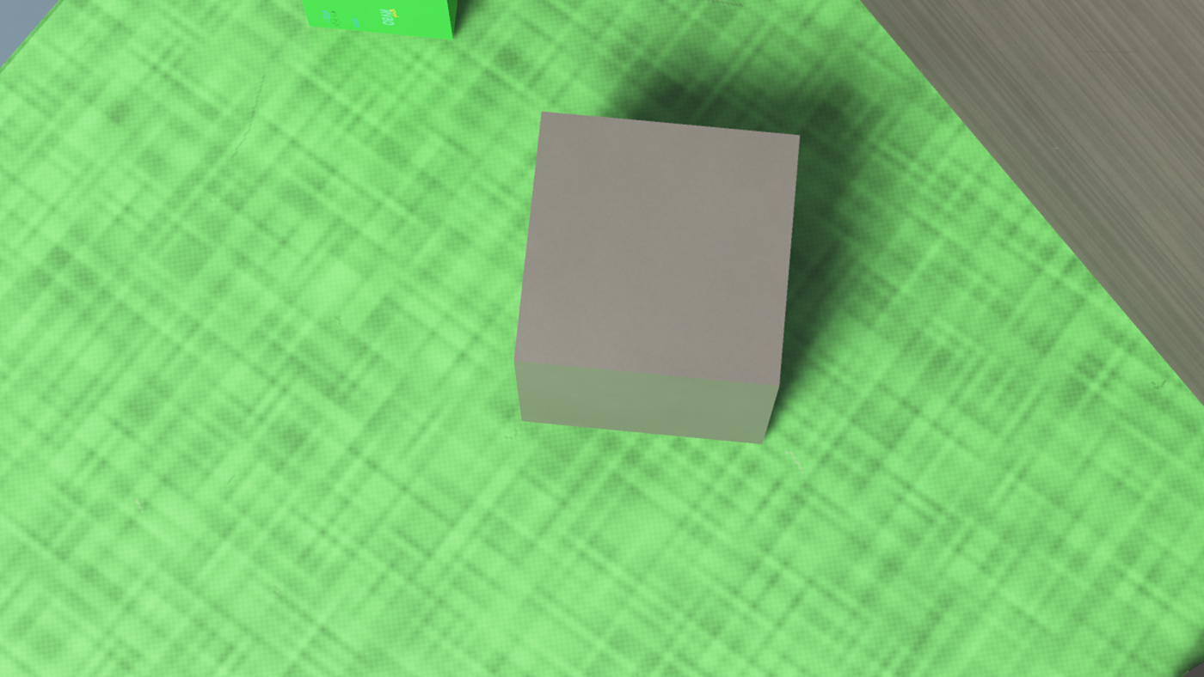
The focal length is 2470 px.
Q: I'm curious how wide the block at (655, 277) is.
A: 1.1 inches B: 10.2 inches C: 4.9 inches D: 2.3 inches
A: D
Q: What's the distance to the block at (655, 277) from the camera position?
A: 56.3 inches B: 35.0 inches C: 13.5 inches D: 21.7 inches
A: D
